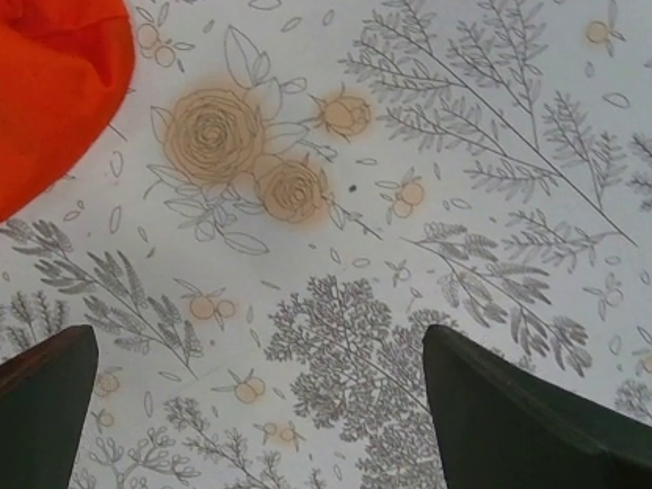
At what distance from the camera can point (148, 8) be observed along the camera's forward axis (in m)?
0.245

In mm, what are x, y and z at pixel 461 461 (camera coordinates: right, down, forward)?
(27, 44, 126)

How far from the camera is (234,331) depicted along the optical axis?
0.283m

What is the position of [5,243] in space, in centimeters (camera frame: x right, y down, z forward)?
(-14.4, 0.0, 26.3)

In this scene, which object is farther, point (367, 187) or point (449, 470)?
point (367, 187)

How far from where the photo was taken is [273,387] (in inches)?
11.50

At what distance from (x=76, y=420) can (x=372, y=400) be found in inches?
7.39

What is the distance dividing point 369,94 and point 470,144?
4.9cm

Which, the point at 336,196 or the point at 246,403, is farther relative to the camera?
the point at 246,403

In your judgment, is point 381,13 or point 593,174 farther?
point 593,174

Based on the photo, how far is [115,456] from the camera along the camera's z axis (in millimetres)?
295

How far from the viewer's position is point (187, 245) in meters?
0.271

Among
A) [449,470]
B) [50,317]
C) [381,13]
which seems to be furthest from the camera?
[50,317]

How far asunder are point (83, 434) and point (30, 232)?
10.4 centimetres

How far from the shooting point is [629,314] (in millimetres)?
296

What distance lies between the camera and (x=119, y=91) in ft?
0.803

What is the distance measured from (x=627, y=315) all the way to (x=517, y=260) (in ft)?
0.196

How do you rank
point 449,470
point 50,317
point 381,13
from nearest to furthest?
point 449,470, point 381,13, point 50,317

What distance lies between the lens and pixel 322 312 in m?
0.284

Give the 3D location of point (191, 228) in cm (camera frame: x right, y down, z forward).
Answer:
(-5.9, -0.7, 26.9)

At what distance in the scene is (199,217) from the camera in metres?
0.268

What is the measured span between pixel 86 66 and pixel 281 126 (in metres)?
0.081

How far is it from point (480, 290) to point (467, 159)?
0.199 ft
